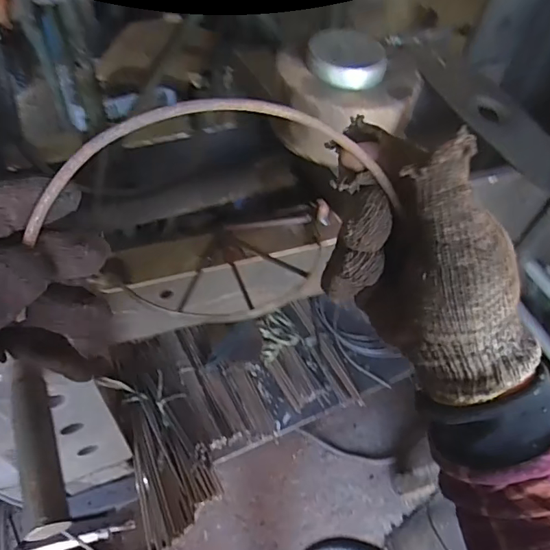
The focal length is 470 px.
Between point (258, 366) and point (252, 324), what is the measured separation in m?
0.10

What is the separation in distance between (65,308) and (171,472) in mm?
758

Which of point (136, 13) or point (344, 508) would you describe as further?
point (136, 13)

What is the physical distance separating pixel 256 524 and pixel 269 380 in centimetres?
41.3

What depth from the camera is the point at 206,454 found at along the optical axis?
902 millimetres

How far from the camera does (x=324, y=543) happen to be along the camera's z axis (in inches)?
38.03

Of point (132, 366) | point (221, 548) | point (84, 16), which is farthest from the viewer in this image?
point (84, 16)

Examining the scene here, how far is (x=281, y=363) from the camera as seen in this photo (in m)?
1.04

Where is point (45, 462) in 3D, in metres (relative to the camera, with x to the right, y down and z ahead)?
(-0.203, 0.166, 0.419)

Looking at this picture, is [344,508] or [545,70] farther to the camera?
[344,508]

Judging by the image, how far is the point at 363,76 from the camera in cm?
51.1

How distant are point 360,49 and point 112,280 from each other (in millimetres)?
365

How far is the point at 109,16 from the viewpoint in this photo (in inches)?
90.01

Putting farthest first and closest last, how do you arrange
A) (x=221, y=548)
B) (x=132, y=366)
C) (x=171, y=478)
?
1. (x=221, y=548)
2. (x=132, y=366)
3. (x=171, y=478)

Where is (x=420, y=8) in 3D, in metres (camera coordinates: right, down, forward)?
(0.371, -0.681, 1.213)

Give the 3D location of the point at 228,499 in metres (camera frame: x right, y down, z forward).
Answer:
(-0.124, 0.591, 1.248)

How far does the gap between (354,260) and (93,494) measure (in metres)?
0.97

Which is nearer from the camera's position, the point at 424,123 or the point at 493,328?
the point at 493,328

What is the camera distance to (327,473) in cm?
130.6

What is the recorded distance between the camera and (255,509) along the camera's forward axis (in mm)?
1293

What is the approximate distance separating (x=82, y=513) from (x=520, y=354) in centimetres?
99.3

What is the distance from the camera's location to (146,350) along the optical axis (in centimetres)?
105.3

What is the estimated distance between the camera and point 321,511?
4.162 feet
